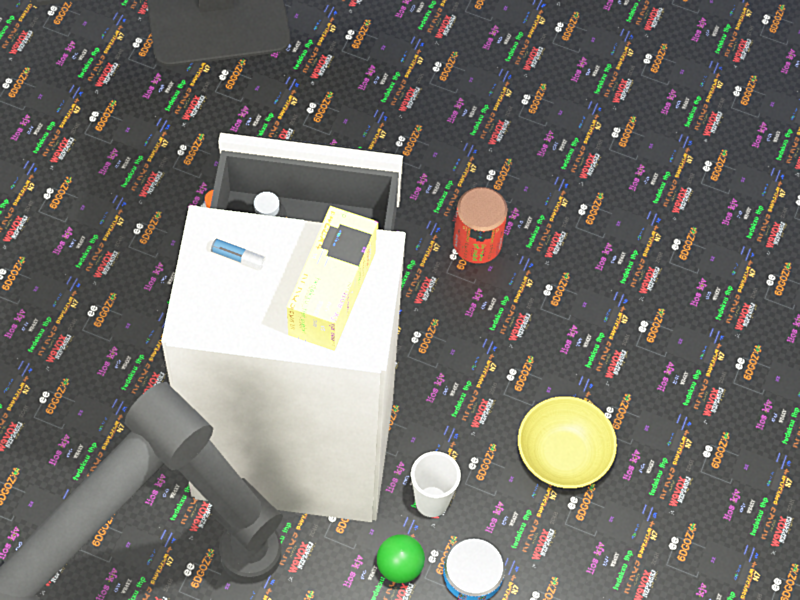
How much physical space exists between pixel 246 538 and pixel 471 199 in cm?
63.8

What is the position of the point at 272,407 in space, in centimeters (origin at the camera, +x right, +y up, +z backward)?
(-15.8, -13.3, -228.7)

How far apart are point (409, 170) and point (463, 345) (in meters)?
0.310

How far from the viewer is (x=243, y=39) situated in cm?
295.9

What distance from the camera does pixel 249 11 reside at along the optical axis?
2.984 metres

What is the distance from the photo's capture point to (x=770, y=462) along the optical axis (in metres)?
2.670

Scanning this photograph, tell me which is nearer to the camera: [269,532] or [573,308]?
[269,532]

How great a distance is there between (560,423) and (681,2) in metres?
0.790

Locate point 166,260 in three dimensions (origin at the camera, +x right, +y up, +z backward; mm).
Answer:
(-352, 60, -2786)

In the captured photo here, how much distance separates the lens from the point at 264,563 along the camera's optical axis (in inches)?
99.99

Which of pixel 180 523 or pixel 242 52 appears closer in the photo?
pixel 180 523

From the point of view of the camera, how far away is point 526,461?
261.5cm

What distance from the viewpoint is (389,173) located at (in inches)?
91.16

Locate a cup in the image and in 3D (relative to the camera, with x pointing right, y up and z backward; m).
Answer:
(434, 482), at (0.049, -0.259, -2.618)

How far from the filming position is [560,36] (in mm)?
2994

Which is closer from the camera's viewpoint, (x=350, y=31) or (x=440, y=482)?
(x=440, y=482)

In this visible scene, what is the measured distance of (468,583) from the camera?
2.536 m

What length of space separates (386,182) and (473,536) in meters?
0.568

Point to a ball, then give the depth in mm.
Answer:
[400, 558], 2518 mm
